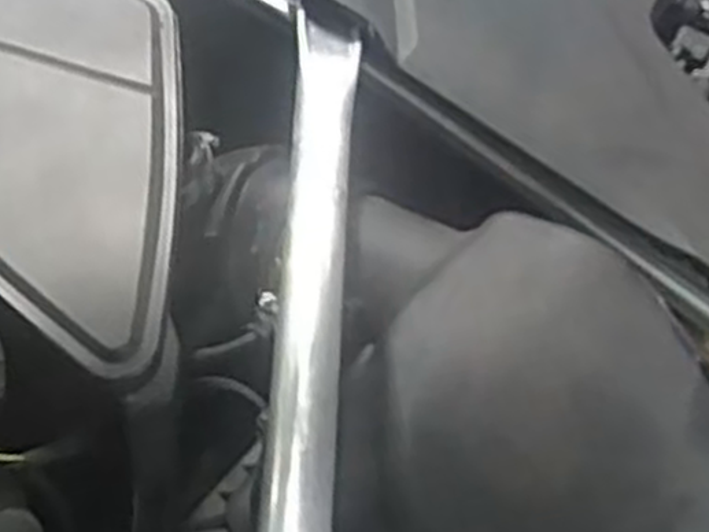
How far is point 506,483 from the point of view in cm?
47.0

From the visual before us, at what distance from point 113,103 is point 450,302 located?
20.2 cm

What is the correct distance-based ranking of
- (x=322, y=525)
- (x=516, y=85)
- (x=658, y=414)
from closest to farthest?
(x=322, y=525) → (x=658, y=414) → (x=516, y=85)

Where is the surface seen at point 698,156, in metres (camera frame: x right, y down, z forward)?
(0.183, -0.061, 0.610)

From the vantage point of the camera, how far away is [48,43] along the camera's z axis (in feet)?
1.86

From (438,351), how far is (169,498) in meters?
0.15

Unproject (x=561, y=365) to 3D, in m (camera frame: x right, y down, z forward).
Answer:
(0.090, 0.043, 0.505)

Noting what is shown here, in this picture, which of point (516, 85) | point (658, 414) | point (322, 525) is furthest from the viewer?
point (516, 85)

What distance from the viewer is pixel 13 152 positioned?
0.53 meters

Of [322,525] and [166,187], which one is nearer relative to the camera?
[322,525]

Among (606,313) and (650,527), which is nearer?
(650,527)

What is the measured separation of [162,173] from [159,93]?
49 mm

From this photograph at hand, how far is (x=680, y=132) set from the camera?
24.41 inches

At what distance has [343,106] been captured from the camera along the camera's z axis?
0.57 meters

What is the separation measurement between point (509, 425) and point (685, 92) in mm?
261

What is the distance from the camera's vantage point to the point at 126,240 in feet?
1.68

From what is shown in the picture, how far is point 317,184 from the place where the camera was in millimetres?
545

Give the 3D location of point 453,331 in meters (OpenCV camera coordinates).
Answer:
(0.043, 0.029, 0.508)

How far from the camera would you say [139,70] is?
0.56 m

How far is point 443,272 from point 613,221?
113mm

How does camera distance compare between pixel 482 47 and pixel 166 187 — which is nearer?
pixel 166 187

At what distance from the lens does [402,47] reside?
1.966ft

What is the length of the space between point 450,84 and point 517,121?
0.04 metres
